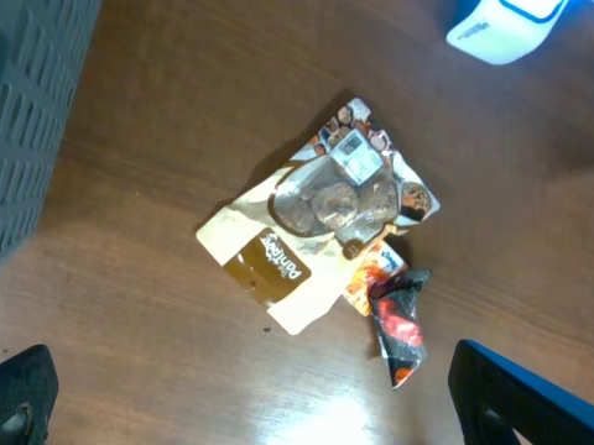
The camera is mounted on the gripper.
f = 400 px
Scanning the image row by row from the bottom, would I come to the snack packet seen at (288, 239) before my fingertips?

no

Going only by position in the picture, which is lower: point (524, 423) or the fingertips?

point (524, 423)

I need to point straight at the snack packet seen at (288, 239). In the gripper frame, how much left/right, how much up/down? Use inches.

1.3 inches right; 5.0 inches down

